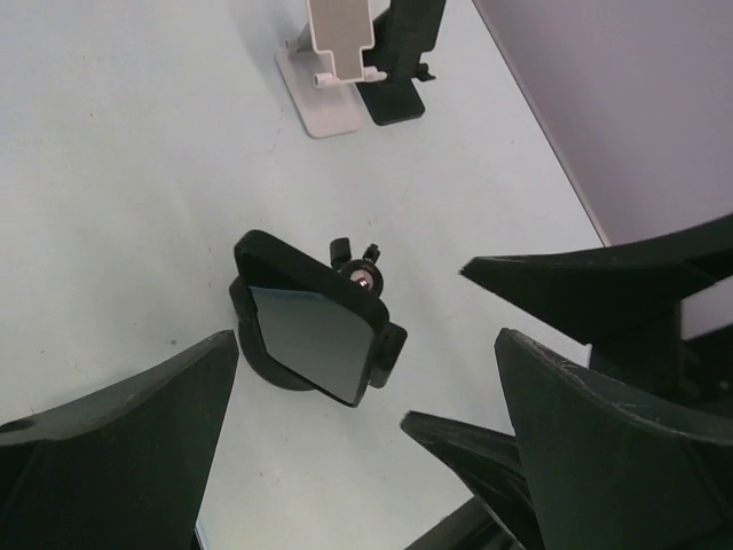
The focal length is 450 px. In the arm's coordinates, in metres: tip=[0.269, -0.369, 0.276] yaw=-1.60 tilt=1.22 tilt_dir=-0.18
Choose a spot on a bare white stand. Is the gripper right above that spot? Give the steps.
Bare white stand: at (347, 28)
Spot straight below the gripper: (252, 387)
Gap right in the image ~ 0.050 m
Gap up in the image ~ 0.318 m
Image right, in the arm's axes = (cos(yaw), sin(yaw)) = (cos(-1.60), sin(-1.60)) = (-0.029, -1.000)
Image up, in the arm's axes = (-sin(yaw), cos(yaw)) = (1.000, -0.029)
Move = gap right * image right + gap up * image up = 0.050 * (-0.029, -1.000) + 0.318 * (1.000, -0.029) = (0.317, -0.059) m
New position = tip + move = (0.269, -0.369) + (0.317, -0.059) = (0.586, -0.428) m
Length of the move = sqrt(0.317**2 + (-0.059)**2) = 0.322 m
Lined up (within 0.02 m)? 0.322 >= 0.02, so no
